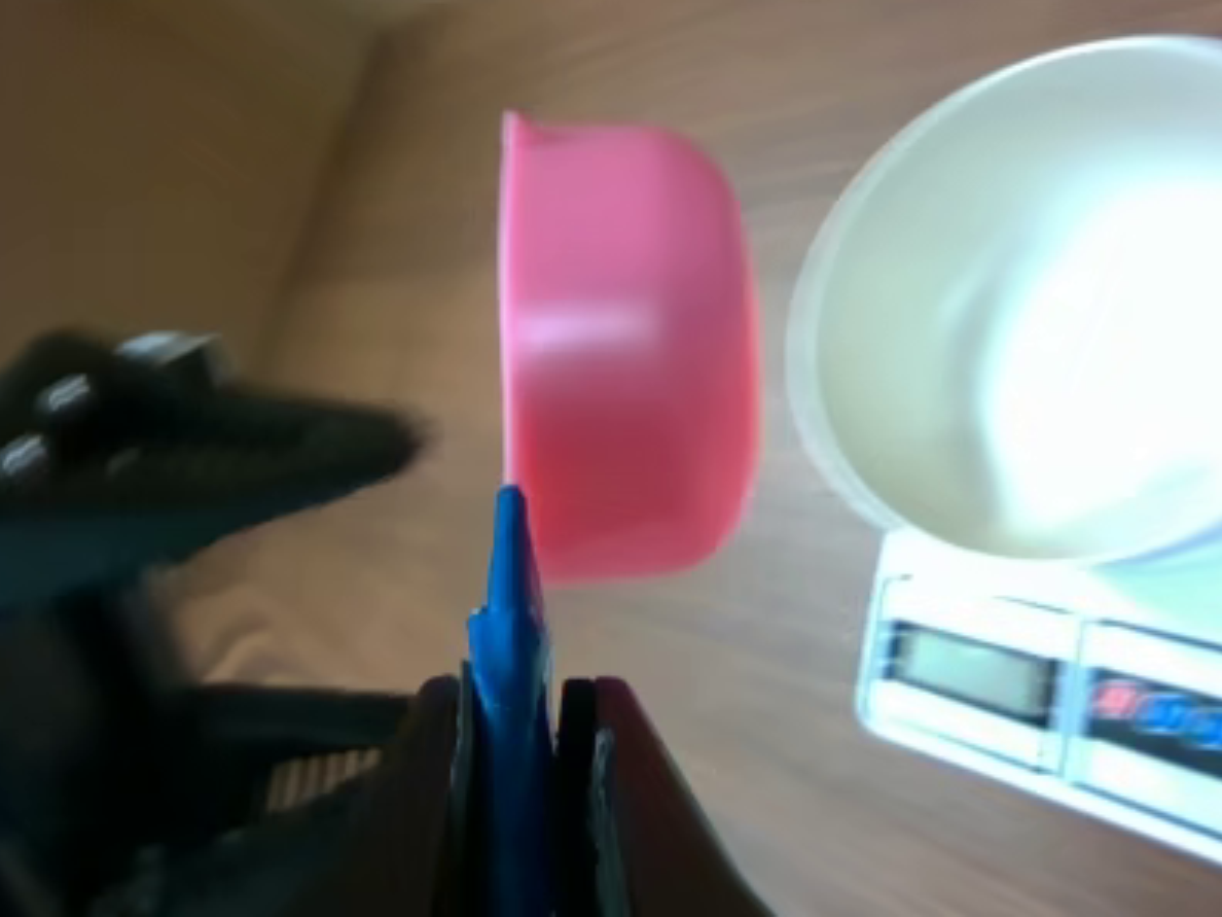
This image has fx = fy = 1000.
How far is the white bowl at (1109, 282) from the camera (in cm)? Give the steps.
Physical size: about 16.0 cm
Opposite edges: (1101, 44), (1101, 557)
Size in pixels = 557 - 44 = 513 px
Distance from the camera = focal length * physical size / size in pixels = 1000 * 16.0 / 513 = 31.2 cm
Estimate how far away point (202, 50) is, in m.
0.912
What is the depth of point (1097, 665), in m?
0.328
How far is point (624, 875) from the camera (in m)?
0.061
